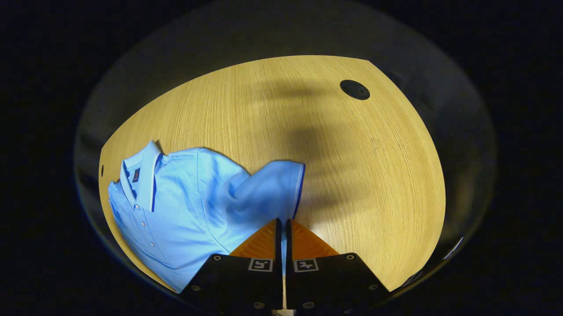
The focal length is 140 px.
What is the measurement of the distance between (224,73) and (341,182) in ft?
0.965

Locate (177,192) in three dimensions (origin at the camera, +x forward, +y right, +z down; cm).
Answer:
(14.4, -13.7, 4.5)

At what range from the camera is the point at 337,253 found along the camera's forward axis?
7.5cm

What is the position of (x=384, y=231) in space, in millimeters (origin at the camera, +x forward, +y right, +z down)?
(112, 120, 93)

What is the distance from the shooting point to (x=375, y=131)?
0.502ft

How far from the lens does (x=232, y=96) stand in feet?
0.607

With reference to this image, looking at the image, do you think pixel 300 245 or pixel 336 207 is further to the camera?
pixel 336 207

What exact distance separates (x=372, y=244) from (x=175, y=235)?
250 millimetres

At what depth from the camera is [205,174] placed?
0.148 m

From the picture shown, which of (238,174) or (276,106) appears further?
(276,106)

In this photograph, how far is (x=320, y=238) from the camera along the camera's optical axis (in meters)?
0.098

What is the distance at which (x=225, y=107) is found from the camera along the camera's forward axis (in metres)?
0.178

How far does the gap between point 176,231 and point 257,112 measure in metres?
0.217

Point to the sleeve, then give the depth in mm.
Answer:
(272, 188), 139 mm

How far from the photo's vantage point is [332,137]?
0.154 m

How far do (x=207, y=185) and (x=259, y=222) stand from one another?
0.076 meters

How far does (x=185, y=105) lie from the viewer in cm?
19.1

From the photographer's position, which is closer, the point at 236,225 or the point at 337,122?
the point at 236,225
